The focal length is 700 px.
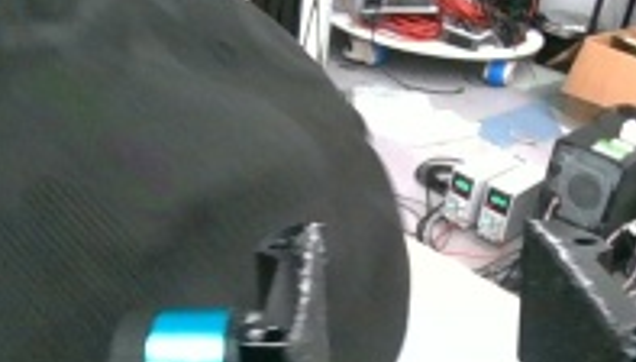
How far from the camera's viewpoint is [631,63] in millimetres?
2380

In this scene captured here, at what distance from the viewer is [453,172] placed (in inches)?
74.85

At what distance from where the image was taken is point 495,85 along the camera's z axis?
9.573 feet

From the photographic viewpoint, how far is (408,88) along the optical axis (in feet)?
9.049

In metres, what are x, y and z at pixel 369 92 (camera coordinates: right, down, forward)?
(0.200, -0.329, 2.690)

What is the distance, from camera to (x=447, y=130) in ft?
7.920

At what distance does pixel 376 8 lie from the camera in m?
2.967

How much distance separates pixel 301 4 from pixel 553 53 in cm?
203.1

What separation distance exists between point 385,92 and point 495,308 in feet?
7.391

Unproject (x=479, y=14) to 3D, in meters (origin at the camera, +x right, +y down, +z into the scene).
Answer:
(0.669, -0.679, 2.935)

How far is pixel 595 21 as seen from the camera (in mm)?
3020

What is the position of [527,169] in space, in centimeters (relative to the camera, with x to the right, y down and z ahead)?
(56.7, -2.9, 187.5)

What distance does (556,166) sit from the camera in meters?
1.561

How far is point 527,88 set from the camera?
2904 mm
